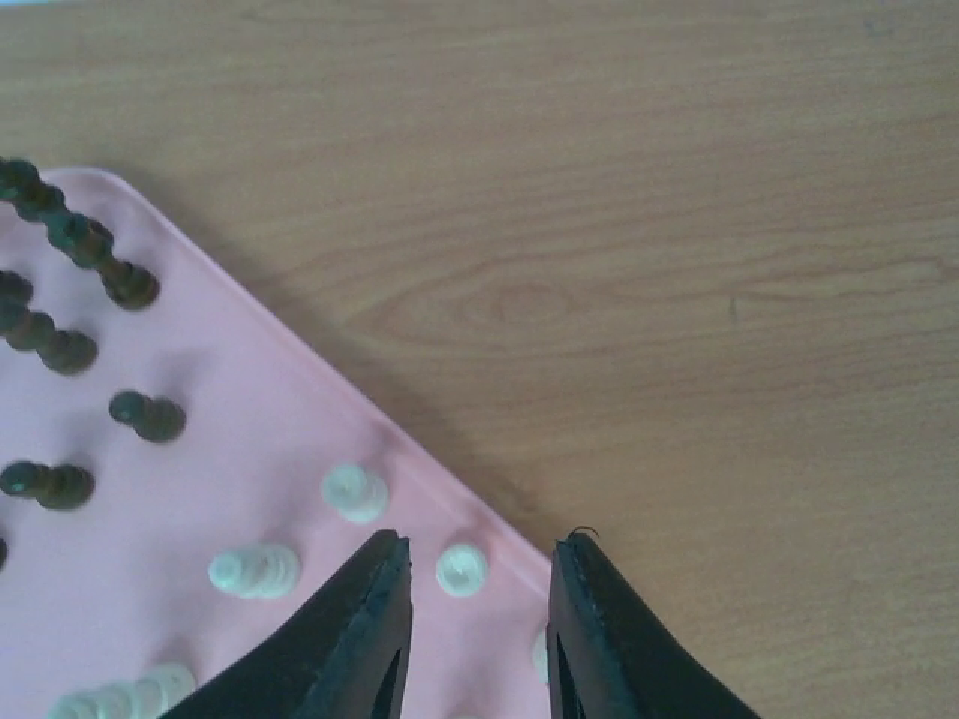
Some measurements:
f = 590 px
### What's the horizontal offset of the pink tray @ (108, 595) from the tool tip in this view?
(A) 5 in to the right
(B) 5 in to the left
B

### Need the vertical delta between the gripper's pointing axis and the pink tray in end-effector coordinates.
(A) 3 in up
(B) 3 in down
B

